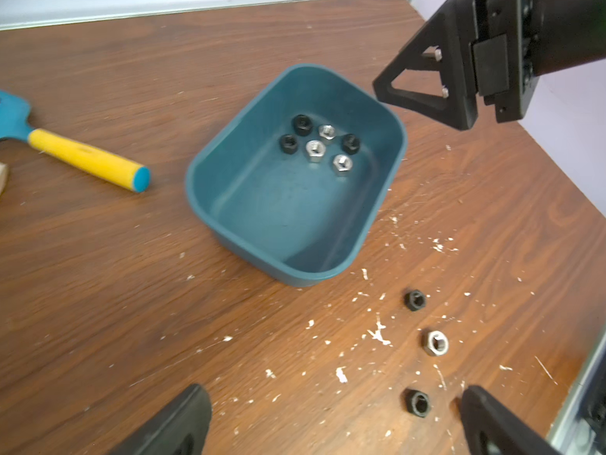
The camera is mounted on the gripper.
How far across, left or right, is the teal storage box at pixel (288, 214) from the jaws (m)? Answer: 0.050 to the left
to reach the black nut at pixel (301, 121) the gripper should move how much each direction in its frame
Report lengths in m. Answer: 0.041 to the left / 0.063 up / 0.325 forward
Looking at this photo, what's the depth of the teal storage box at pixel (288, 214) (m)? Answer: 0.307
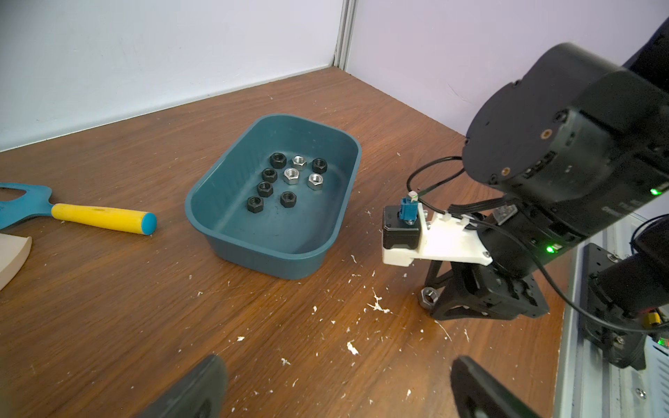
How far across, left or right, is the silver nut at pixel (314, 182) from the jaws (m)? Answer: 0.032 to the left
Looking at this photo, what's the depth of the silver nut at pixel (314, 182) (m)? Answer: 0.374
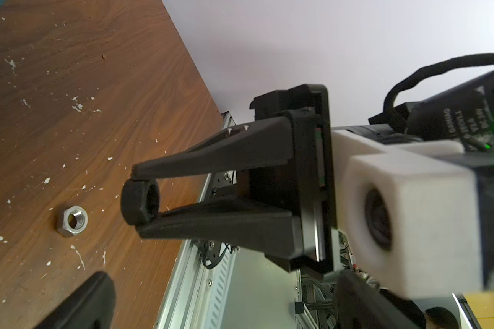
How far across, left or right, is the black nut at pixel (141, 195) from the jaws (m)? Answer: 0.038 to the left
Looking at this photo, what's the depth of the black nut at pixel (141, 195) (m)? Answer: 0.121
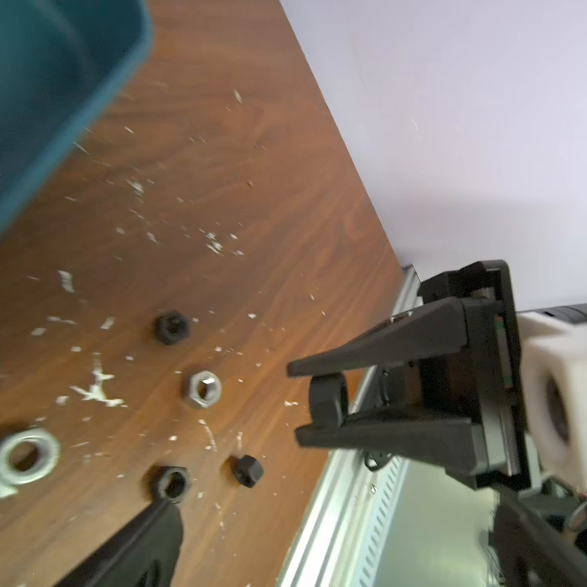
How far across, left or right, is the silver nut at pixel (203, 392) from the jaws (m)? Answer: 0.099 to the left
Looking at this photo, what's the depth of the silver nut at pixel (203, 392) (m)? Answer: 0.253
